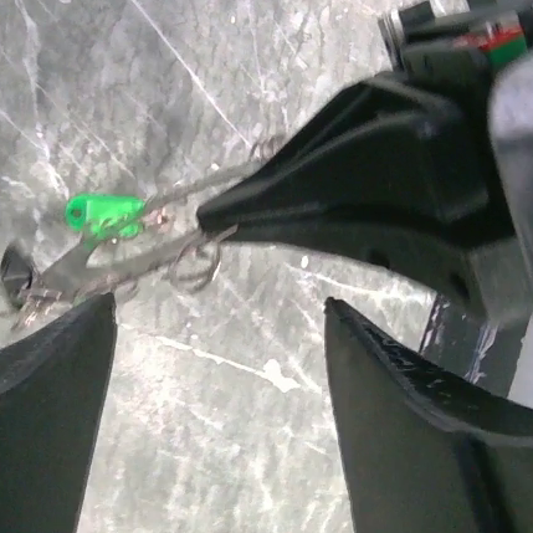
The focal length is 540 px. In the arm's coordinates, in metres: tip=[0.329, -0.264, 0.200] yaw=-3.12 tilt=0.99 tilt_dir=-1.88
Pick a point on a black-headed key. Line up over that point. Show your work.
Black-headed key: pixel (14, 276)
Spot straight below the gripper: (91, 280)
Offset right in the picture: about -0.043 m
Offset up in the picture: about 0.003 m
Picture right, in the arm's axes = (cos(yaw), sin(yaw)) = (cos(-3.12), sin(-3.12)) = (-1.000, -0.022)
Picture up, in the arm's axes = (-sin(yaw), cos(yaw)) = (0.022, -1.000)
Move = offset right * picture right + offset up * picture up = -0.043 * (-1.000, -0.022) + 0.003 * (0.022, -1.000) = (0.043, -0.002) m
Goal = tip + move = (0.329, -0.264) + (0.043, -0.002) = (0.372, -0.266) m
Length of the move = sqrt(0.043^2 + (-0.002)^2) = 0.043 m
Lined up already (within 0.02 m)? 0.043 >= 0.02, so no
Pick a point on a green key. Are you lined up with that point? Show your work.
Green key: pixel (103, 209)
Spot straight below the gripper: (91, 280)
Offset right in the picture: about 0.006 m
Offset up in the picture: about 0.042 m
Picture right, in the arm's axes = (cos(yaw), sin(yaw)) = (cos(-3.12), sin(-3.12)) = (-1.000, -0.022)
Picture up, in the arm's axes = (-sin(yaw), cos(yaw)) = (0.022, -1.000)
Move = offset right * picture right + offset up * picture up = 0.006 * (-1.000, -0.022) + 0.042 * (0.022, -1.000) = (-0.005, -0.042) m
Goal = tip + move = (0.329, -0.264) + (-0.005, -0.042) = (0.324, -0.306) m
Length of the move = sqrt((-0.005)^2 + (-0.042)^2) = 0.042 m
Lined up (within 0.02 m)? 0.042 >= 0.02, so no
